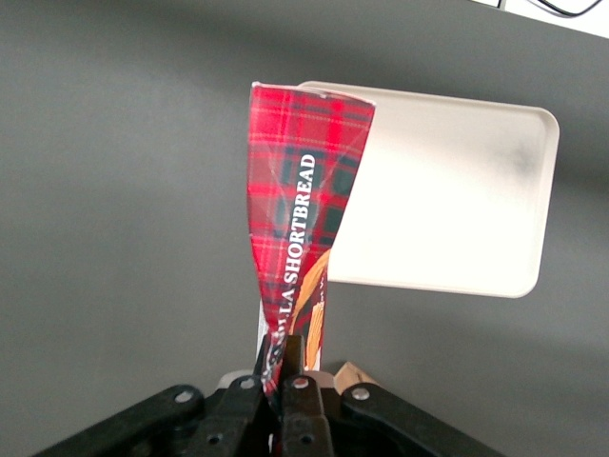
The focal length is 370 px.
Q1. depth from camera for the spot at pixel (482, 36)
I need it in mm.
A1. 501 millimetres.

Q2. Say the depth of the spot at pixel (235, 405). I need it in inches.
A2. 4.1 inches.

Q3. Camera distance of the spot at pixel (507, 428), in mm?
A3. 552 millimetres.

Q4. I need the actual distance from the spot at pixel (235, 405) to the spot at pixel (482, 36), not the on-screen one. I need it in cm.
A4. 57.1 centimetres.

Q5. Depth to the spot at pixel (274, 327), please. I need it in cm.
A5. 12.5 centimetres.

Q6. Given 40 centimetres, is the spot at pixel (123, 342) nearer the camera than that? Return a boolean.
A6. False

